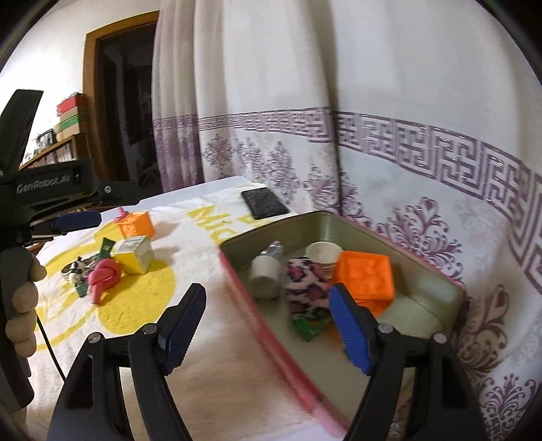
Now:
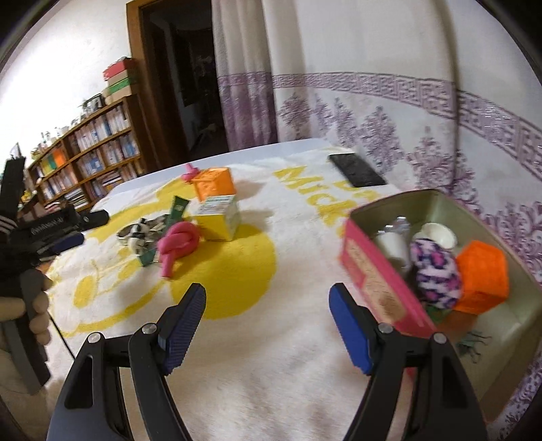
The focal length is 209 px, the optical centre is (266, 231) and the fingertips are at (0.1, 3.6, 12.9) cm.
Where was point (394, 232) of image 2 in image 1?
[267, 255]
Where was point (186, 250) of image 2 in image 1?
[110, 282]
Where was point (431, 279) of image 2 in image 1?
[290, 292]
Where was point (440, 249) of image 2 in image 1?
[309, 264]
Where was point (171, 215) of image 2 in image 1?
[100, 254]
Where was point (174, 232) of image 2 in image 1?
[99, 267]
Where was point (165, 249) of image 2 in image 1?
[93, 281]
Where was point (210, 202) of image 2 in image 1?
[128, 242]
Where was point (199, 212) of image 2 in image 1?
[118, 250]
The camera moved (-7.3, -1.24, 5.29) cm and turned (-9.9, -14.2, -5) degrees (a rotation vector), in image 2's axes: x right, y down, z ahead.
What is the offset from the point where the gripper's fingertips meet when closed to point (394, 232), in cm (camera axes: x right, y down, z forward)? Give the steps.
Same point in image 1: (267, 255)
Lens distortion: too large to triangulate
Depth by eye ≈ 19.0 cm
Right of the camera ≈ 13.5 cm
Down from the camera ≈ 0.1 cm
From the fingertips = (right, down, depth) - fingertips = (13.5, 0.1, 19.0) - (0.1, 3.6, 12.9) = (13.4, -3.5, 6.1) cm
Would the fingertips close on that exact spot? no
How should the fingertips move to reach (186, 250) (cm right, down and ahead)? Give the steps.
Same point in image 1: (110, 282)
Lens distortion: too large to triangulate
Depth by eye ≈ 26.1 cm
Right of the camera ≈ -10.6 cm
Down from the camera ≈ 2.4 cm
From the fingertips = (right, down, depth) - fingertips = (-10.6, 2.4, 26.1) - (0.1, 3.6, 12.9) = (-10.7, -1.2, 13.2) cm
Would the fingertips close on that exact spot? no
